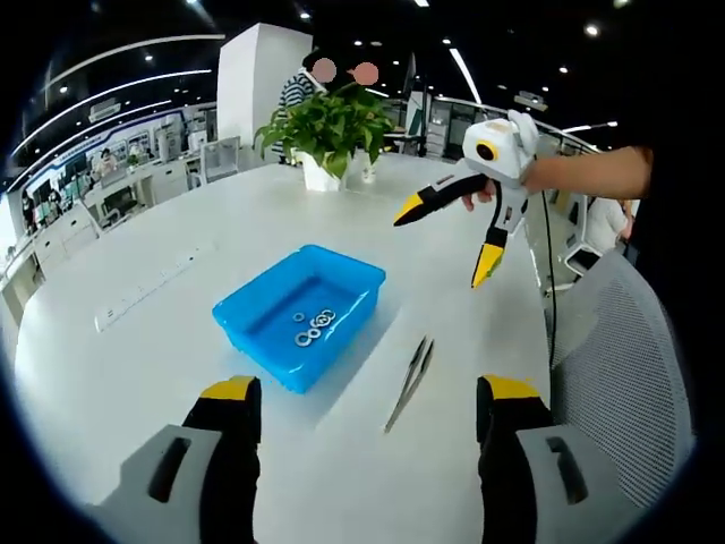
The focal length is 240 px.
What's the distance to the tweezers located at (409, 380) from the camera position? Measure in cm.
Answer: 22.2
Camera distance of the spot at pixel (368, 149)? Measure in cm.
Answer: 59.9
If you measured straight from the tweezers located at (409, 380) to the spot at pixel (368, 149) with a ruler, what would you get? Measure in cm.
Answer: 58.8
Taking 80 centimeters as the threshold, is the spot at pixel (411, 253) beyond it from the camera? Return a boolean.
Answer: False
